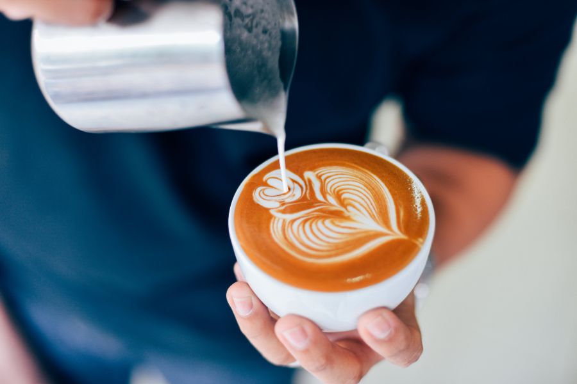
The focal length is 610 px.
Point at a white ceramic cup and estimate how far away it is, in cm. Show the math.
Location: (342, 301)
Edges: (245, 278), (426, 260)
Size in pixels = sqrt((426 - 245)^2 + (278 - 260)^2) = 182 px
Physical size: about 9.0 cm
Distance = focal length * physical size / size in pixels = 610 * 9.0 / 182 = 30.2 cm
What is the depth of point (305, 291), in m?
0.292
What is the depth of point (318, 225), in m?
0.328
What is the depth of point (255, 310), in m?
0.317
